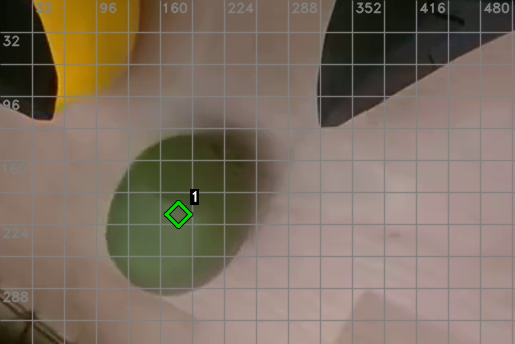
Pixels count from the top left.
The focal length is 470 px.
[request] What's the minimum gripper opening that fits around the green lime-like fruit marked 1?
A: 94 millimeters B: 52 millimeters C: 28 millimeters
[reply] B
